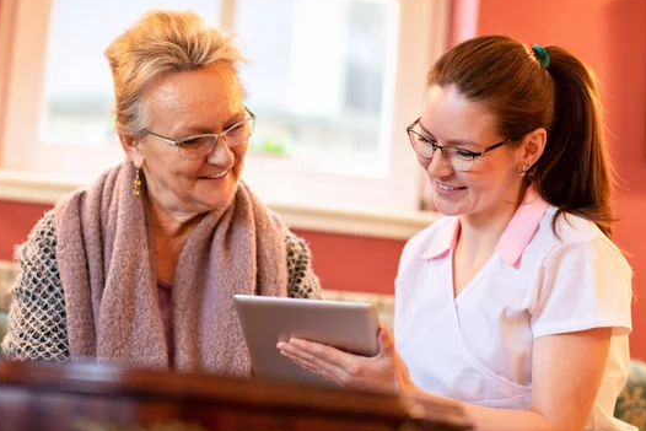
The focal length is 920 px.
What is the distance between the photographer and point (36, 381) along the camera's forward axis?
0.72 m

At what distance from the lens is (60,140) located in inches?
116

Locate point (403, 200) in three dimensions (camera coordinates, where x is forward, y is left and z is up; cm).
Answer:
(304, -27, 5)

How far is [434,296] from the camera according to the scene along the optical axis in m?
1.76

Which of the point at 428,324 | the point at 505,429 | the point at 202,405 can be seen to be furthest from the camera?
the point at 428,324

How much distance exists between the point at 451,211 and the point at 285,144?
1.46 m

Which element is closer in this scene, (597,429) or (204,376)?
(204,376)

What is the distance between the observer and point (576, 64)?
66.5 inches

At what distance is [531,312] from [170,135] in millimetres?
773

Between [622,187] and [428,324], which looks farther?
[622,187]

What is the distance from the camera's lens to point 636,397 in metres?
2.53

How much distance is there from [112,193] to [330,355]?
0.68m

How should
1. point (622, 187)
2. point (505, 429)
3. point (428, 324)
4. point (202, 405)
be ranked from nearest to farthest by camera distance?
1. point (202, 405)
2. point (505, 429)
3. point (428, 324)
4. point (622, 187)

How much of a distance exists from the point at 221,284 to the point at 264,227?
17 cm

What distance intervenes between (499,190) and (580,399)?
391 millimetres

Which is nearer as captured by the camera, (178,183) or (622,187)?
(178,183)

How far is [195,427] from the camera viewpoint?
711 mm

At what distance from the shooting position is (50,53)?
9.75 ft

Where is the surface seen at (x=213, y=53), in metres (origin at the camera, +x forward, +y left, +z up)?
(1.83, 0.22, 0.32)

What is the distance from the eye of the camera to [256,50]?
3.06 m

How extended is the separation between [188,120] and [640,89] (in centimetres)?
175

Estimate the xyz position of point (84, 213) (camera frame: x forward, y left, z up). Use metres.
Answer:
(1.88, 0.49, 0.01)

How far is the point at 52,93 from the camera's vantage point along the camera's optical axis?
9.75ft
